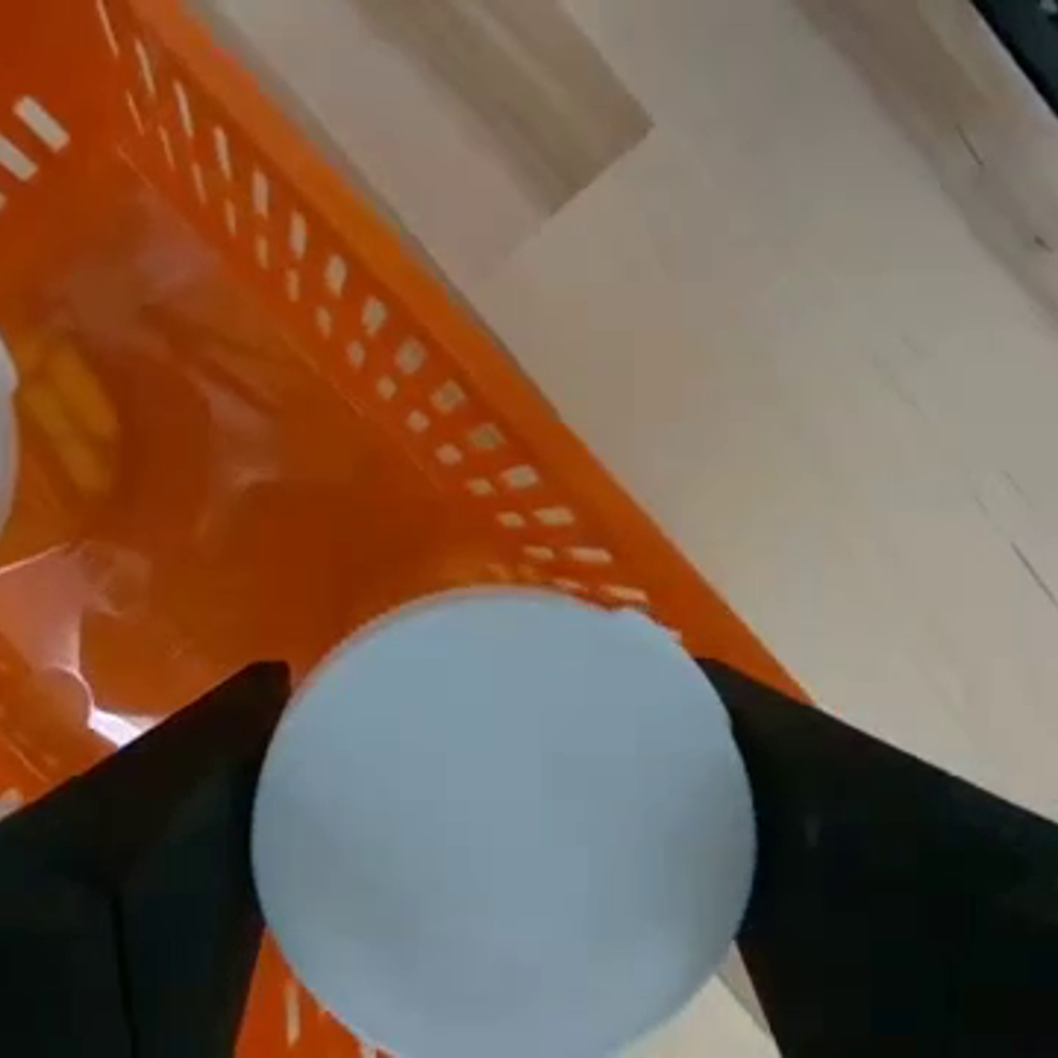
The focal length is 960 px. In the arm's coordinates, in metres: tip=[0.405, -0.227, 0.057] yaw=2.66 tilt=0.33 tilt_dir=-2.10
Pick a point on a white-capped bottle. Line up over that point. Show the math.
White-capped bottle: pixel (506, 809)
Spot straight below the gripper: (494, 704)
Error right in the picture ~ -0.002 m
Error up in the picture ~ -0.002 m
Picture right, in the arm's axes = (cos(yaw), sin(yaw)) = (cos(2.66), sin(2.66)) = (-0.886, 0.463)
Picture up, in the arm's axes = (-sin(yaw), cos(yaw)) = (-0.463, -0.886)
Move = error right * picture right + error up * picture up = -0.002 * (-0.886, 0.463) + (-0.002) * (-0.463, -0.886) = (0.003, 0.001) m
New position = tip + move = (0.405, -0.227) + (0.003, 0.001) = (0.408, -0.226) m
Distance to move = sqrt(0.003**2 + 0.001**2) = 0.003 m
Already lined up (within 0.02 m)? 0.003 < 0.02, so yes
